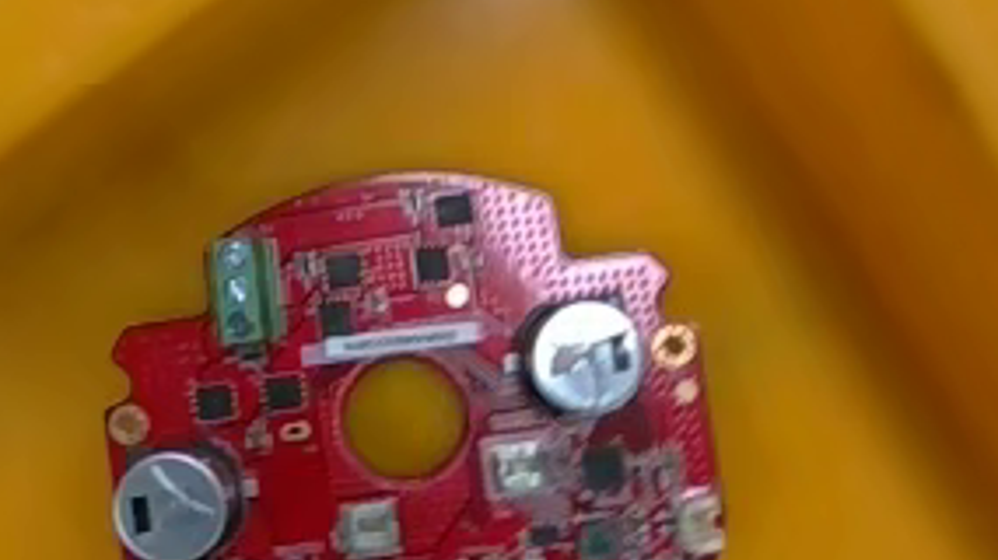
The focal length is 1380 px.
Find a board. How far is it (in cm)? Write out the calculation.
Pixel: (407, 463)
Opposite edges: (113, 525), (708, 429)
Span in the image = √((708 - 113)² + (525 - 429)²) = 603 px
Real span ≈ 9.0 cm
Distance = focal length × real span / span in the image = 1380 × 9.0 / 603 = 20.6 cm
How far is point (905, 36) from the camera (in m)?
0.15
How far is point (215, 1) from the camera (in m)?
0.15
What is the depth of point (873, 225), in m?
0.20
